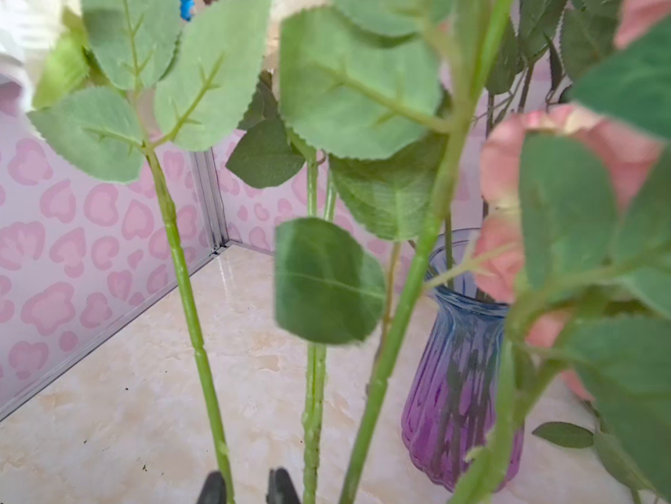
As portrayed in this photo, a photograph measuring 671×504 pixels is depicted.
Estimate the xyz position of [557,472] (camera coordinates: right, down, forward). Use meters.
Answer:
(0.204, 0.200, 0.427)

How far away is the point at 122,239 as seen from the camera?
0.66 m

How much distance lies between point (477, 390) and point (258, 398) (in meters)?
0.26

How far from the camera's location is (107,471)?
0.40 meters

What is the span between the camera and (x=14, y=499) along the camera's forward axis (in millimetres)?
361

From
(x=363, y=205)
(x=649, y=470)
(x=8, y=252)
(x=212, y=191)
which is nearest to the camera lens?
(x=649, y=470)

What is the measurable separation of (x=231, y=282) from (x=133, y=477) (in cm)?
35.8

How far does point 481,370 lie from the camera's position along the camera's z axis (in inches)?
13.53

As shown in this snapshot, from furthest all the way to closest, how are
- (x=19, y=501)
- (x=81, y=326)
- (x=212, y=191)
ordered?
(x=212, y=191), (x=81, y=326), (x=19, y=501)

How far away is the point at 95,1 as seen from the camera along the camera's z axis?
95mm

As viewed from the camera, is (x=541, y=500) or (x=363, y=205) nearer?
(x=363, y=205)

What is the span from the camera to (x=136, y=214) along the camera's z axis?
0.68 meters

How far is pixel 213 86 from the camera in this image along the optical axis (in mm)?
104

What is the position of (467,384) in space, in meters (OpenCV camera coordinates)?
(0.104, 0.105, 0.357)

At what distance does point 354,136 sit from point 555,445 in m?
0.45

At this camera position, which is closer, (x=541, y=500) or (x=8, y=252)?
(x=541, y=500)

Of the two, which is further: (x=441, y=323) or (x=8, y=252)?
(x=8, y=252)

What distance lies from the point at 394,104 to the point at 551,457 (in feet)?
1.47

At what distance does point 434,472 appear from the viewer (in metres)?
0.40

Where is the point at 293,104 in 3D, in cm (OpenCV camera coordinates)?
(-1.3, -3.8, 11.0)

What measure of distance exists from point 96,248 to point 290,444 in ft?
1.52

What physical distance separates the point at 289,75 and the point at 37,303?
64.8 centimetres

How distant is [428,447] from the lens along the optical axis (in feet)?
1.31
